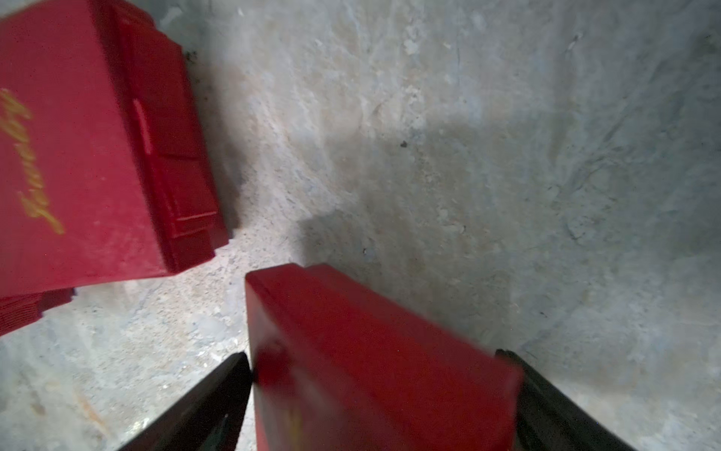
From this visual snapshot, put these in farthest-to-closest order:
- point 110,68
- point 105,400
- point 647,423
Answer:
point 105,400 > point 647,423 > point 110,68

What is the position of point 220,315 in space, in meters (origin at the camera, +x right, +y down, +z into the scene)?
(-0.073, 0.043, 0.125)

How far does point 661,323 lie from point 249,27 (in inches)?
7.46

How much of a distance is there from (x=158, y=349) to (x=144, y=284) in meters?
0.034

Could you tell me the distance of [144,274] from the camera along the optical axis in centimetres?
8.5

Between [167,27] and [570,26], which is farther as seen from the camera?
[167,27]

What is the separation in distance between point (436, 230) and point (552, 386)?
0.188ft

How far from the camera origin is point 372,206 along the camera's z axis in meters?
0.104

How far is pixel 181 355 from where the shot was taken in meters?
0.133

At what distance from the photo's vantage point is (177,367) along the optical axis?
0.135 meters

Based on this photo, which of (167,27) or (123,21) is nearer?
(123,21)

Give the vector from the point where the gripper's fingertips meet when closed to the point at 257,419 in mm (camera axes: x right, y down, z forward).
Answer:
(-43, 20, 2)

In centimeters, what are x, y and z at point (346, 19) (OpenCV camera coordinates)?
(-0.8, -7.0, 9.4)

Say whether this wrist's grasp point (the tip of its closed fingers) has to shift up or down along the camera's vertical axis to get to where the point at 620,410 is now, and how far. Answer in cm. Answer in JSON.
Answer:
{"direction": "down", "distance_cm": 2.0}

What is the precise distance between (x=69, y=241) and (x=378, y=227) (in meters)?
0.109

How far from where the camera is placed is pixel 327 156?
0.103 meters

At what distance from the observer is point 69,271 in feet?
0.292

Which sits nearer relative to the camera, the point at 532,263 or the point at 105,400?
the point at 532,263

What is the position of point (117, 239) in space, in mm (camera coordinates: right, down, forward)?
(-83, 5, 84)

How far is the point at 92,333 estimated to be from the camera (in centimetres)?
14.1

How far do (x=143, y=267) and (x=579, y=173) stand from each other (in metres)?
0.154

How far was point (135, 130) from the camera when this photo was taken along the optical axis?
0.266 feet

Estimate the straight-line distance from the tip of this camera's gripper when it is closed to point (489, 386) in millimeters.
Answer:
45

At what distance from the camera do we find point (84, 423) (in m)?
0.154

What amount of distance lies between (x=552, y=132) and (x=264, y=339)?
119mm

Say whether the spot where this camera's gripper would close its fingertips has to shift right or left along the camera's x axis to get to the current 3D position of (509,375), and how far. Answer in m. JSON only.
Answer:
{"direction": "right", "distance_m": 0.043}

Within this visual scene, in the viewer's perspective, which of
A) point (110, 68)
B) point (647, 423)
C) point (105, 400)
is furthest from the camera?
point (105, 400)
